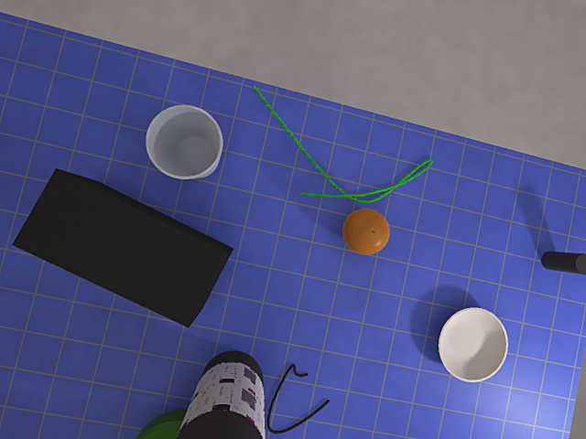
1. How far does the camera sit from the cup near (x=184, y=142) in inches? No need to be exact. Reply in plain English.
Somewhere near 18 inches.
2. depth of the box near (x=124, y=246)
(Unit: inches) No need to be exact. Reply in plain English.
Around 14 inches.
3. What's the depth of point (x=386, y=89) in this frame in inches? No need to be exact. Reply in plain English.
It's roughly 56 inches from the lens.
